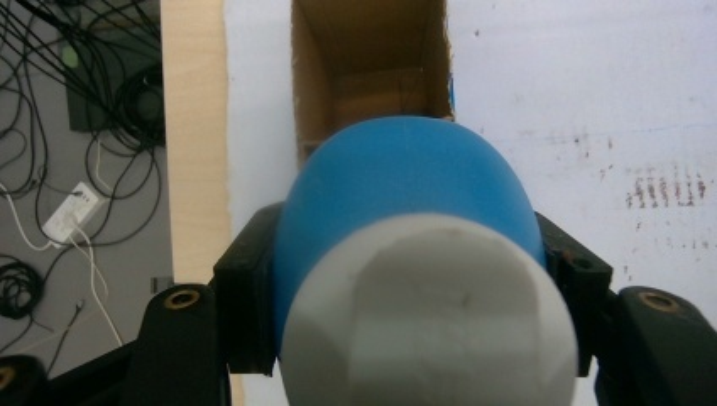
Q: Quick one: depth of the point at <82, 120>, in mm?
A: 1159
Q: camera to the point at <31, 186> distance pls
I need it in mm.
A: 1214
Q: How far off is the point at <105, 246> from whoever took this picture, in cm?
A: 118.1
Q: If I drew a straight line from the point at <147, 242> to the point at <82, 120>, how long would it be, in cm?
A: 44.2
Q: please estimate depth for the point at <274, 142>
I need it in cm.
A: 40.7
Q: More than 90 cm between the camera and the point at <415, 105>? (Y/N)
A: N
